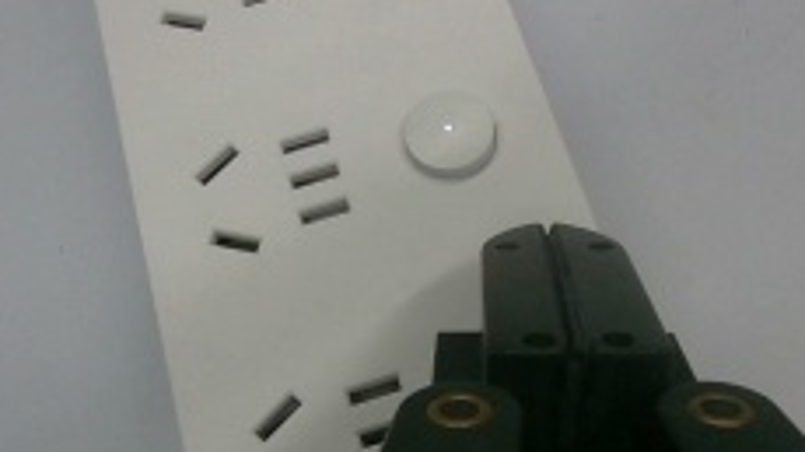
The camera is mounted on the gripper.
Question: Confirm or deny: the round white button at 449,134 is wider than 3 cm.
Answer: Nope

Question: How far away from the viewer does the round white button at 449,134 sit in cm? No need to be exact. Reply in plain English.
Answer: About 12 cm.

